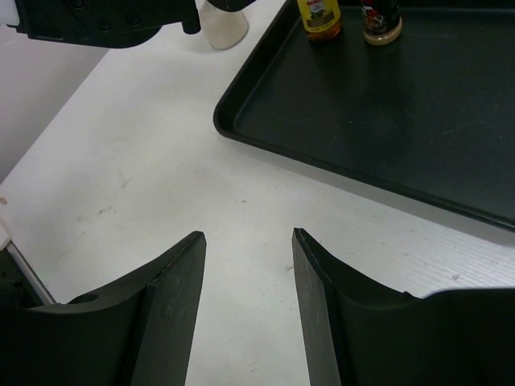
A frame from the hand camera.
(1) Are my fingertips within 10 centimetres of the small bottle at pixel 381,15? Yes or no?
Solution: No.
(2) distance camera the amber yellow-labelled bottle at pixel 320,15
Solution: The photo places the amber yellow-labelled bottle at pixel 320,15 at a depth of 35 centimetres.
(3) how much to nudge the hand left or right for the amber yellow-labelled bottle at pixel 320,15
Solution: The off-center distance of the amber yellow-labelled bottle at pixel 320,15 from the gripper centerline is 8 centimetres to the right.
